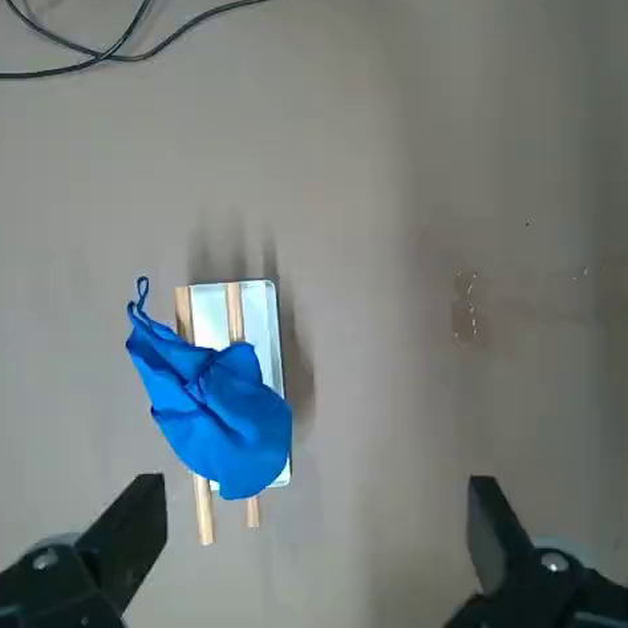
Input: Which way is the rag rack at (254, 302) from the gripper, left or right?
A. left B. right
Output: A.
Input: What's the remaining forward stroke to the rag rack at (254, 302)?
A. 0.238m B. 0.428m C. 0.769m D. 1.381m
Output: B.
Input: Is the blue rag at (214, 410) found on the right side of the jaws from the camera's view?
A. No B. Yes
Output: A.
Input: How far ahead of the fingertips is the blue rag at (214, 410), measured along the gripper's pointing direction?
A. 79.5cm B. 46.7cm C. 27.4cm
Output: C.
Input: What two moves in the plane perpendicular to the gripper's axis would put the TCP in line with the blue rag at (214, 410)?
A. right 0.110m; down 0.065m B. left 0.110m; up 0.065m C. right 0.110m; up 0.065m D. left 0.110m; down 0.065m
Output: D.
